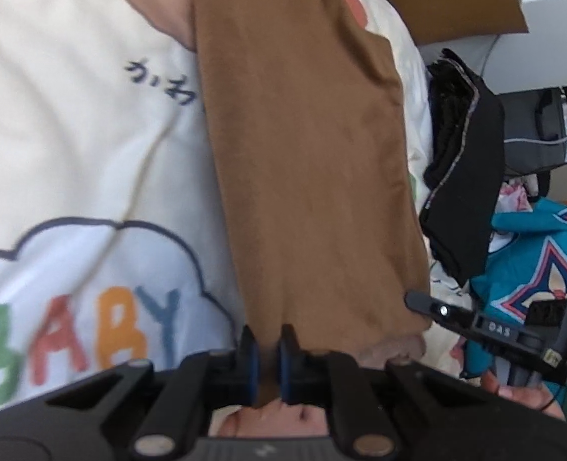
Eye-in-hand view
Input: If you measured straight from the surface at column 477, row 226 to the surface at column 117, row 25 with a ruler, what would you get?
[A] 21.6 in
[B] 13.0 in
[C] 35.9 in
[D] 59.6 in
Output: A
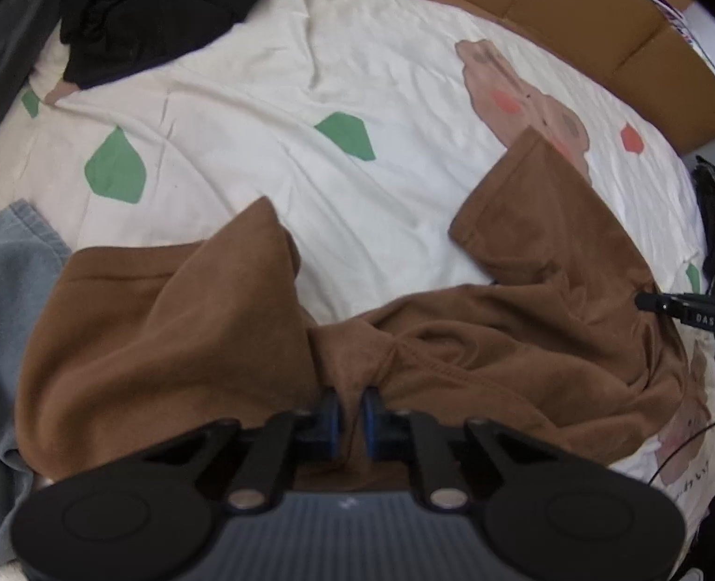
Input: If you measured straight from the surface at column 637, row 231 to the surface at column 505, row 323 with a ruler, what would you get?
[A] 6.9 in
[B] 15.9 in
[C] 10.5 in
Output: C
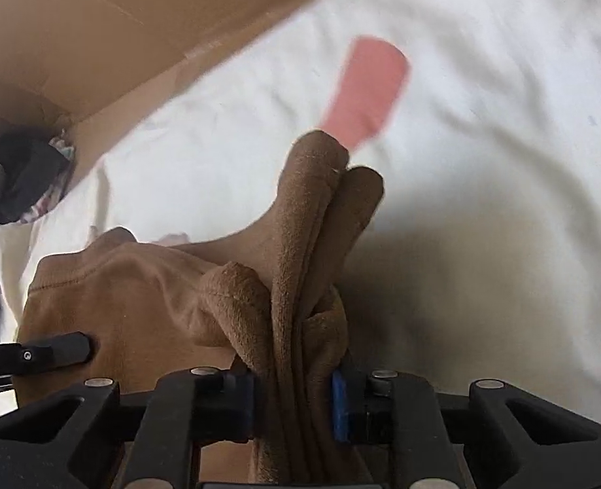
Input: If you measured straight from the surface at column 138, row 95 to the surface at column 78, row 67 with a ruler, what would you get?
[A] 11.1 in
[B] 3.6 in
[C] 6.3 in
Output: B
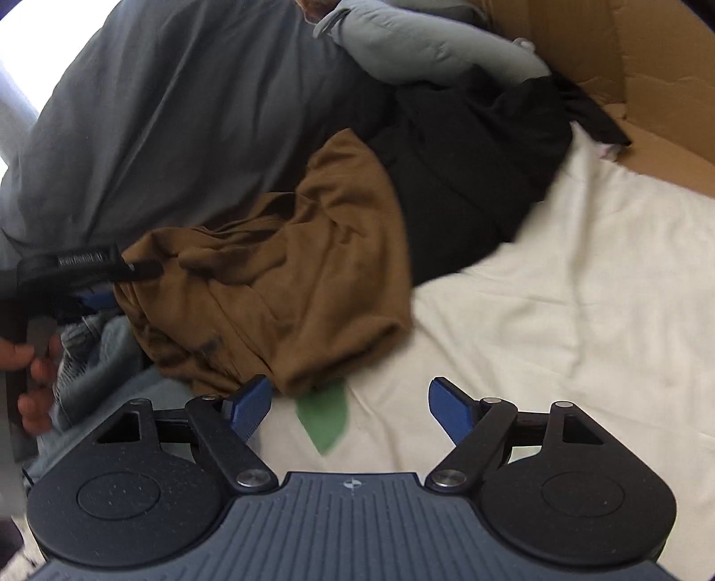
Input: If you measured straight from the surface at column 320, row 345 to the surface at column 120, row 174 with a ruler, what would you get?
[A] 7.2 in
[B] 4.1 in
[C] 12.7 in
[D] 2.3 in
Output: C
